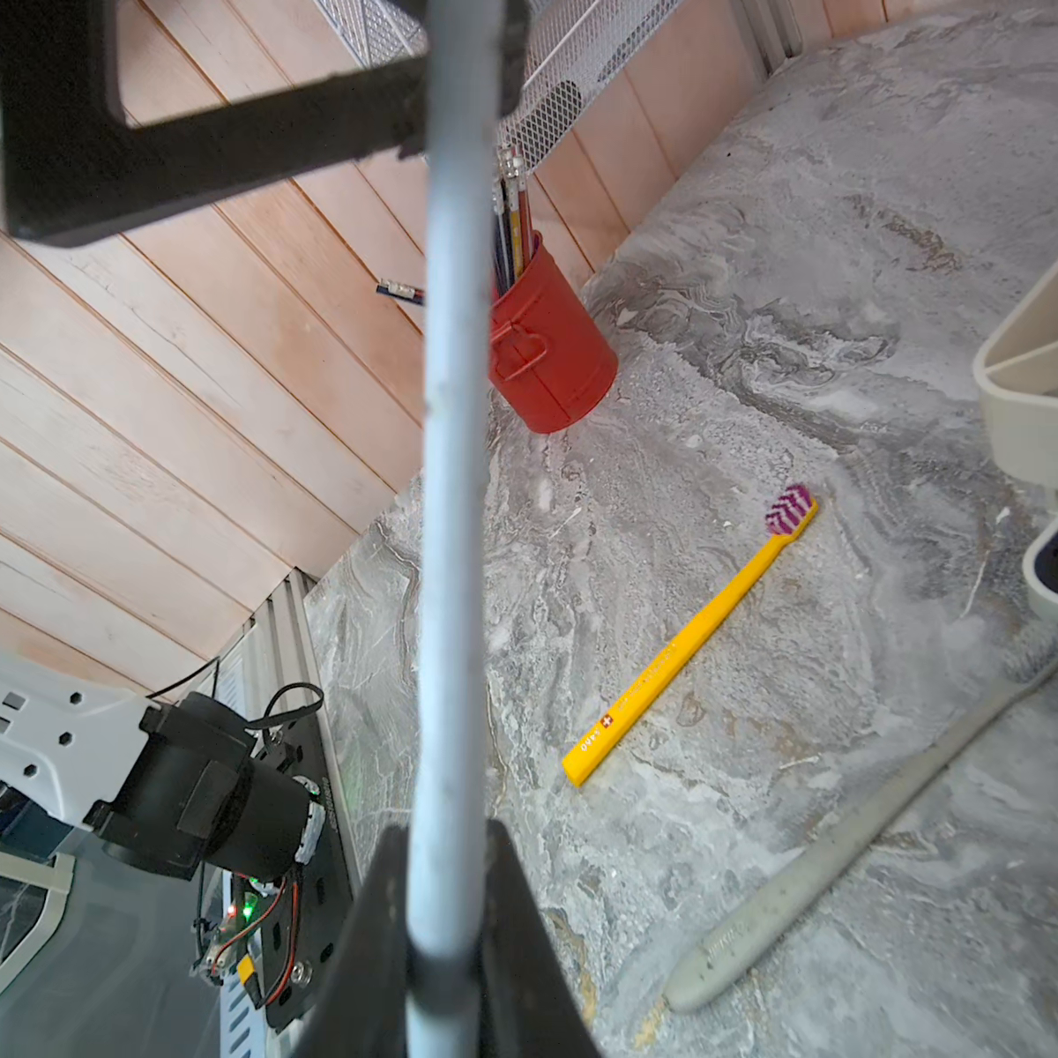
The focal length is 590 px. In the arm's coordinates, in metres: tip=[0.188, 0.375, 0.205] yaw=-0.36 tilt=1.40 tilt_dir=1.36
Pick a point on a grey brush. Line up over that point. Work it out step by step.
Grey brush: at (755, 927)
Going straight down, the gripper lands: below the image
Error right in the image ~ -0.010 m
Error up in the image ~ 0.040 m
Image right, in the arm's axes = (cos(yaw), sin(yaw)) = (cos(-0.36), sin(-0.36)) = (0.936, -0.352)
Image up, in the arm's axes = (-sin(yaw), cos(yaw)) = (0.352, 0.936)
Move = error right * image right + error up * image up = -0.010 * (0.936, -0.352) + 0.040 * (0.352, 0.936) = (0.005, 0.041) m
Goal = tip + move = (0.188, 0.375) + (0.005, 0.041) = (0.193, 0.416) m
Distance to move = sqrt(0.005**2 + 0.041**2) = 0.041 m
Lined up already (within 0.02 m)? 0.041 >= 0.02, so no
